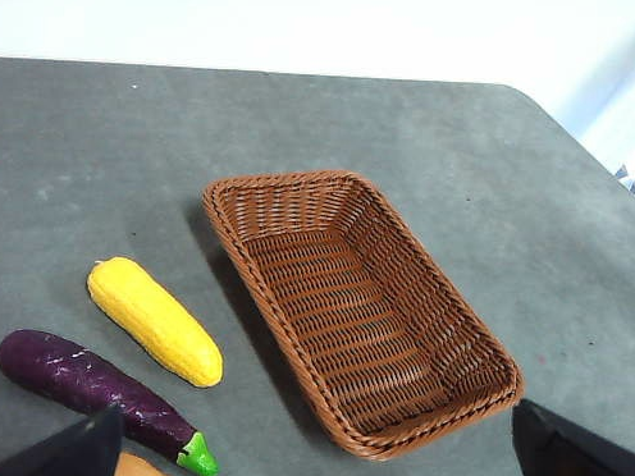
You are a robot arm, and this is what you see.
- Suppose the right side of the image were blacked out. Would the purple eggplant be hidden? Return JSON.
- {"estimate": "no"}
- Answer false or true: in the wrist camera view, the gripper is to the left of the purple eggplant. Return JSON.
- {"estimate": "false"}
